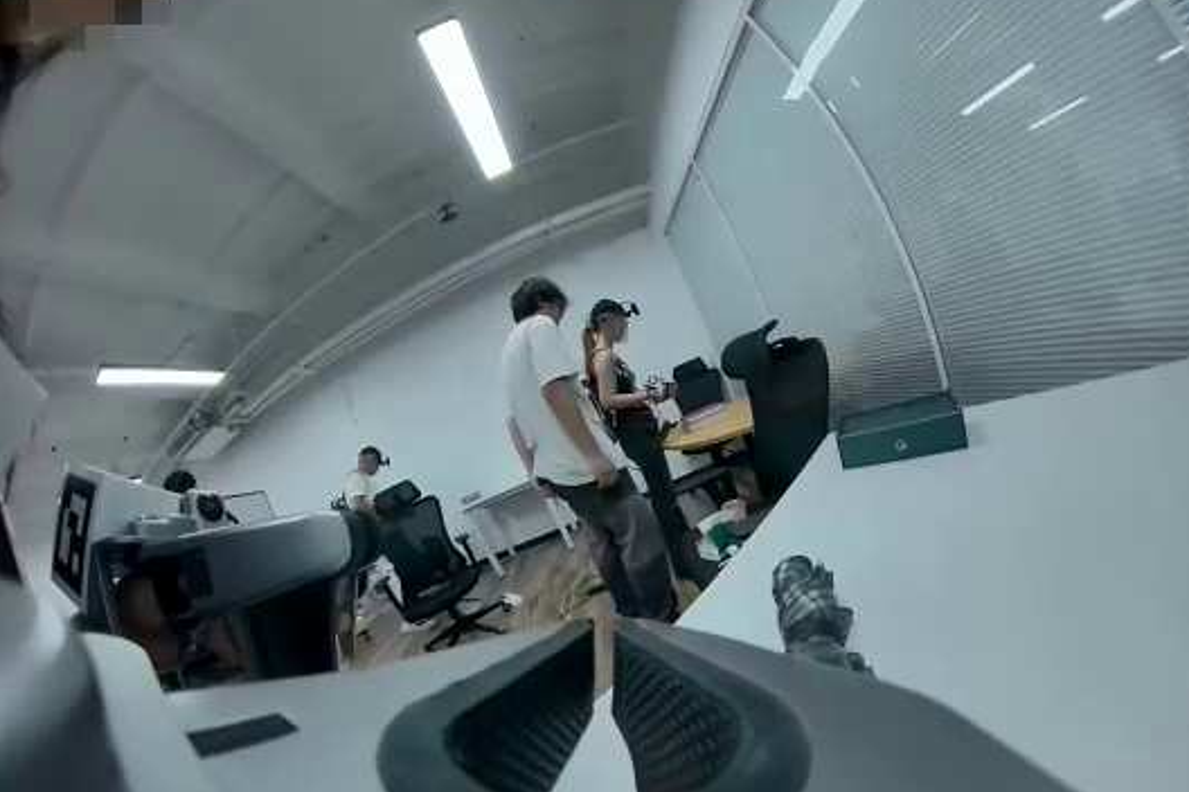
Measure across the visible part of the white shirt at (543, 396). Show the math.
Physical size ≈ 64.0 cm
Edge pixels: (510, 333), (588, 482)
Size in pixels = √((588 − 510)² + (482 − 333)²) = 168 px
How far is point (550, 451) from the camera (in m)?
1.276
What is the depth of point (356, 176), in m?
1.838
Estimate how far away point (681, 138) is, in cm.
173.0
